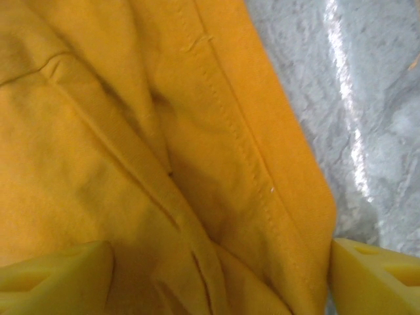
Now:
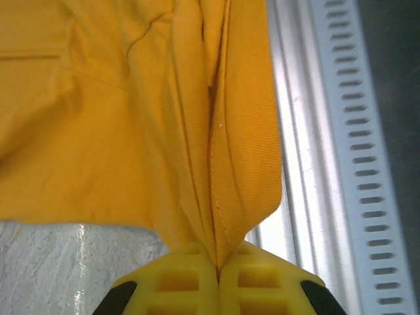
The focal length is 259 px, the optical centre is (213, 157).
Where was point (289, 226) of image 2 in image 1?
out of view
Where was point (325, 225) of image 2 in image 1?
out of view
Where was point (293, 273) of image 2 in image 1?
on the gripper
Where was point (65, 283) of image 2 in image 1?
out of view
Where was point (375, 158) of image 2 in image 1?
out of view
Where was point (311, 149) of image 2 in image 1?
out of view
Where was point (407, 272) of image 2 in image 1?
out of view
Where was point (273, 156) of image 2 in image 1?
moved
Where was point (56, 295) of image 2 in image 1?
out of view
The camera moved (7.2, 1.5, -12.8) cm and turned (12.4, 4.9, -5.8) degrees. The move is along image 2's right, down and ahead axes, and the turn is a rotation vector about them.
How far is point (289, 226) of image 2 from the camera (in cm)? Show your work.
Match in image 1: out of view, so can't triangulate
Depth ≈ 20.6 cm
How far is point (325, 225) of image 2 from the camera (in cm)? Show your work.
Match in image 1: out of view, so can't triangulate
Depth ≈ 20.4 cm
